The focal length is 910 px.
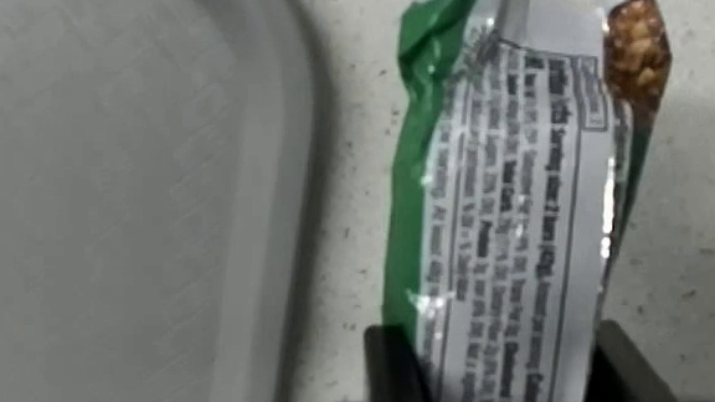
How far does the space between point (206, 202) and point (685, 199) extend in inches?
5.48

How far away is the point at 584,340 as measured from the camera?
0.148 metres

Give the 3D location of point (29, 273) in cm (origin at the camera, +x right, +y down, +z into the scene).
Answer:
(-9.8, 2.2, 26.7)

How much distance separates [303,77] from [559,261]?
0.115 meters

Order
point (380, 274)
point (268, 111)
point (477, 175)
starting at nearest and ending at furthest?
point (477, 175)
point (268, 111)
point (380, 274)

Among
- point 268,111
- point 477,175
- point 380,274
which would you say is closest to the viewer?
point 477,175

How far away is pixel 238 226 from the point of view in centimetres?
26.1

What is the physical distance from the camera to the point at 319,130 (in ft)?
0.863

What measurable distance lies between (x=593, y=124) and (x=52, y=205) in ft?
0.569

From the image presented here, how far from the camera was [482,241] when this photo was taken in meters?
0.148

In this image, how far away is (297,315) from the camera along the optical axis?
0.894 feet

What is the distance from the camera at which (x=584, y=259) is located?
0.146m

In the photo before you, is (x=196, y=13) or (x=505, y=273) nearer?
(x=505, y=273)

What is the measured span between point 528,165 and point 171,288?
0.495 ft

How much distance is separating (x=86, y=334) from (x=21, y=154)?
5.6cm

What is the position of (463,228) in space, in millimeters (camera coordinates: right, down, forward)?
(17, 5, 148)

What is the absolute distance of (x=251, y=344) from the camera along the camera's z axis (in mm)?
254

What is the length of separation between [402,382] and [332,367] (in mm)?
137

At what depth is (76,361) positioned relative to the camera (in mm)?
271

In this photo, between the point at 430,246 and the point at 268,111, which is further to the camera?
the point at 268,111

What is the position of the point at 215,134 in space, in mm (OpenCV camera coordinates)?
(-41, -19, 260)

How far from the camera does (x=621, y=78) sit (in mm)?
155

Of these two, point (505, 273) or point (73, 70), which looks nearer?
point (505, 273)
